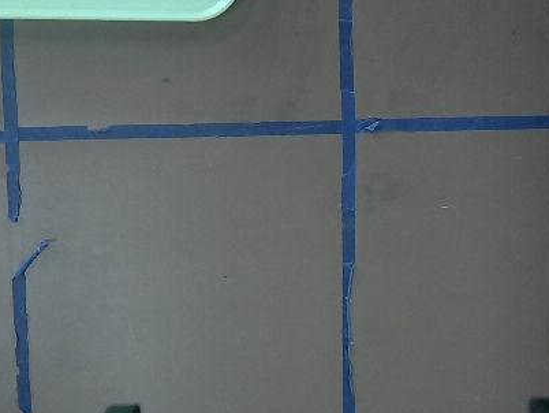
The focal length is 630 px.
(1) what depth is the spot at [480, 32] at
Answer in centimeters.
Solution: 46.3 centimeters
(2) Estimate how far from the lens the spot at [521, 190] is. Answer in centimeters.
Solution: 47.7 centimeters
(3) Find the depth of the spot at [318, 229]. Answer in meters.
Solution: 0.475 meters
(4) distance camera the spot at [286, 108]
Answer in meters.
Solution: 0.464 meters
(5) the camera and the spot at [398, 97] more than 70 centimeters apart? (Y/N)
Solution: N
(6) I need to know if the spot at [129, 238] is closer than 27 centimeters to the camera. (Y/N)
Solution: N
